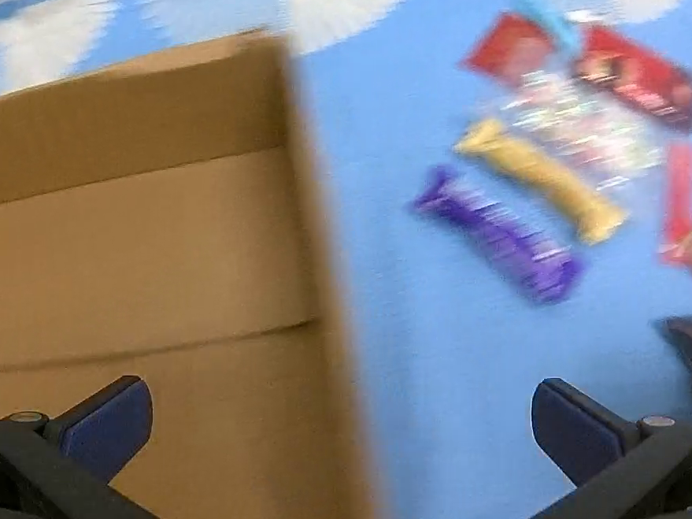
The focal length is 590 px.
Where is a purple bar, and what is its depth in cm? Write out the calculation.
Pixel: (498, 233)
Opposite edges: (424, 188), (572, 288)
Apparent span = √((572 - 424)² + (288 - 188)²) = 179 px
Actual span ≈ 12.1 cm
Distance = focal length × actual span / apparent span = 590 × 12.1 / 179 = 39.9 cm
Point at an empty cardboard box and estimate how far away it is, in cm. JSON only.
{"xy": [102, 124], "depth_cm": 34.6}
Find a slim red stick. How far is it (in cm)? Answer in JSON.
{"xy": [679, 193], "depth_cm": 38.5}
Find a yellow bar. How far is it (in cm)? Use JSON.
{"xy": [542, 179], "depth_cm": 38.7}
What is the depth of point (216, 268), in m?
0.368
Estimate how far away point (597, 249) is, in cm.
37.6
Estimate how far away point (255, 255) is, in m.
0.369
